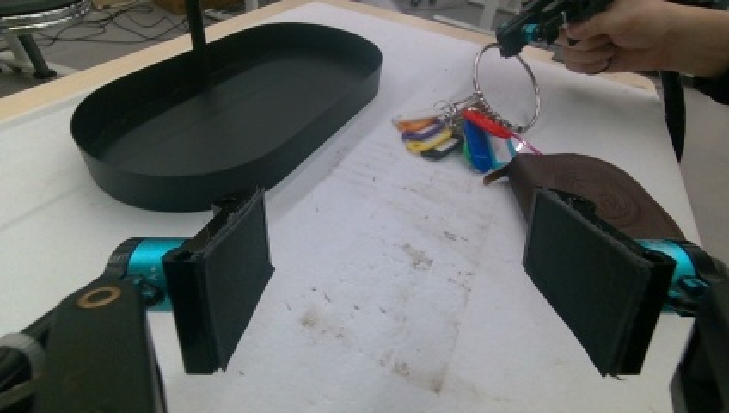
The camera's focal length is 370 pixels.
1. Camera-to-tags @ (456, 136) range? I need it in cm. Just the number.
32.4
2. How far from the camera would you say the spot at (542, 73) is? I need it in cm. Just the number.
47.1
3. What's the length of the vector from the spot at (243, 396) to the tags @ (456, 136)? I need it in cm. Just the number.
25.4
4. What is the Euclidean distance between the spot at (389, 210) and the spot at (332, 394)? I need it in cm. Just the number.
12.5
